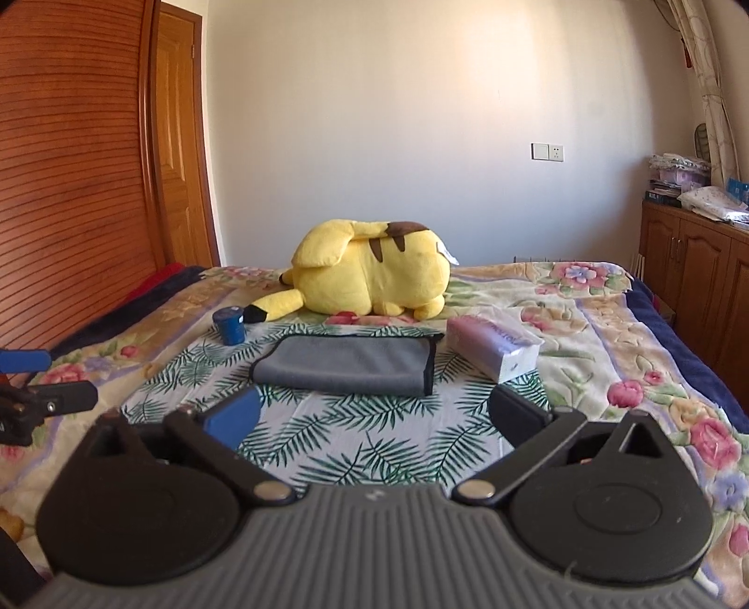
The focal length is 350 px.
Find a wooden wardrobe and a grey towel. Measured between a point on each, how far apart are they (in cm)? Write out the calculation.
Wooden wardrobe: at (82, 237), depth ~ 65.2 cm
Grey towel: at (331, 364), depth ~ 56.1 cm
Offset in the image plane ~ 75.6 cm
Depth offset = 65.2 - 56.1 = 9.1 cm
Distance = sqrt(offset in the image plane**2 + depth offset**2) = sqrt(75.6**2 + 9.1**2) = 76.1 cm
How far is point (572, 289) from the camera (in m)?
0.845
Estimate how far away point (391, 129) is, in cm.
155.5
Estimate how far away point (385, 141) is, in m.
1.585
